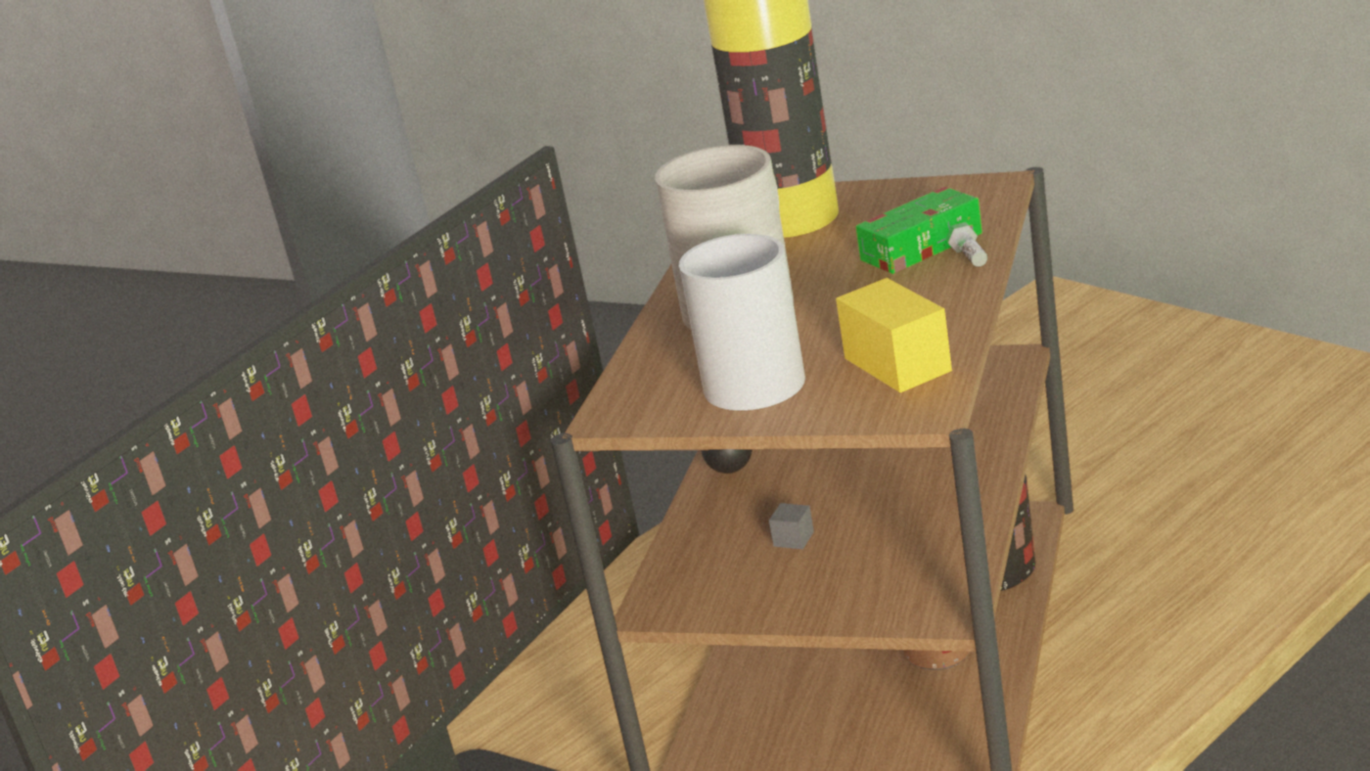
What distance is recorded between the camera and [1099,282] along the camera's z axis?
3.450 meters

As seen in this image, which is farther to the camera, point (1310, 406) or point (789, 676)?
point (1310, 406)

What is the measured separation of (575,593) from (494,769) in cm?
15.0

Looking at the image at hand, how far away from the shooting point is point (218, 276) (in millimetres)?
4569

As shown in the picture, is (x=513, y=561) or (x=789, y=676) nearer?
(x=513, y=561)

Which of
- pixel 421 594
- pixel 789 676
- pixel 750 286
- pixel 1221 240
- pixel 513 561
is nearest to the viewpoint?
pixel 750 286

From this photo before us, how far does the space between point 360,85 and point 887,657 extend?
279.6cm

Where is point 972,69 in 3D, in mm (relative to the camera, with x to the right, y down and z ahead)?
(524, -576, 3356)

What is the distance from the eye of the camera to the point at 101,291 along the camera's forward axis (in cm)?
462.1

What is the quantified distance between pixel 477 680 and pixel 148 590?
12.50 inches

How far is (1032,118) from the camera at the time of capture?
334.8cm

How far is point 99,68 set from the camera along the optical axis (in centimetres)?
441.0

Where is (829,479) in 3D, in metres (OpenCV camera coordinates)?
(0.109, 0.071, 1.384)

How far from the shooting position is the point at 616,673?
1268mm

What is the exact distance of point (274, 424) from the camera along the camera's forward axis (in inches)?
43.17

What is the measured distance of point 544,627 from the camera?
135.2 centimetres

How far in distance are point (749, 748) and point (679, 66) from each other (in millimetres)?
2451

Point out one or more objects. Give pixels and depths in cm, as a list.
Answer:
- mug (743, 321): 115.0 cm
- block (893, 335): 114.6 cm
